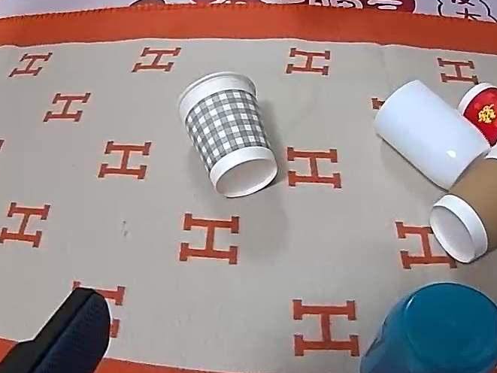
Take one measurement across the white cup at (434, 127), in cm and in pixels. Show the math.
Actual size ≈ 6.1 cm
Edges: (406, 160), (452, 107)
Size in the image = √((452 - 406)² + (160 - 107)²) = 70 px
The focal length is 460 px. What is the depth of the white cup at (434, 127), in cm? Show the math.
Distance = focal length · actual size / size in the image = 460 · 6.1 / 70 = 40.1 cm
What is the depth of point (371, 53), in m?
0.518
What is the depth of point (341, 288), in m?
0.335
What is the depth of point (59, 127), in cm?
43.1
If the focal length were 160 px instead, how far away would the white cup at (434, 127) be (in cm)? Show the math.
Distance = focal length · actual size / size in the image = 160 · 6.1 / 70 = 13.9 cm
